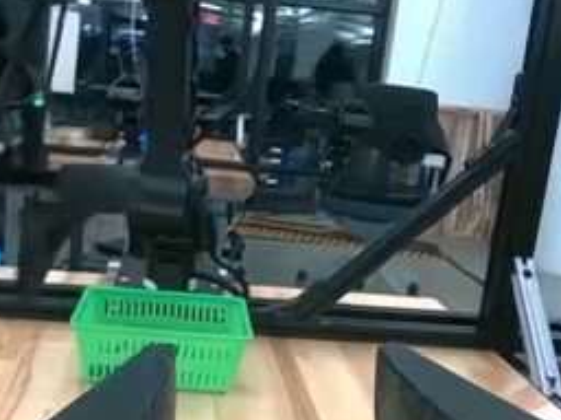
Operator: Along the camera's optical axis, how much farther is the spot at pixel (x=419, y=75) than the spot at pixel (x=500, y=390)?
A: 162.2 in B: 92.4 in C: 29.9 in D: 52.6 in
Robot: A
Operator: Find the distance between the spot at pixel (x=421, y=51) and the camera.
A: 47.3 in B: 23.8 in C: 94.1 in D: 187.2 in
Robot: D
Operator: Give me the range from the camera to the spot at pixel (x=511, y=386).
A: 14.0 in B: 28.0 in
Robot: B
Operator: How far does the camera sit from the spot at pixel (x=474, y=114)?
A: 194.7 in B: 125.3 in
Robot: A
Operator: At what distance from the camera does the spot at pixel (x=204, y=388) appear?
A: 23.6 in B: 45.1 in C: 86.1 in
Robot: A
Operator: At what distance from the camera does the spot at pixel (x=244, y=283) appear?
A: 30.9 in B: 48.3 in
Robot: A
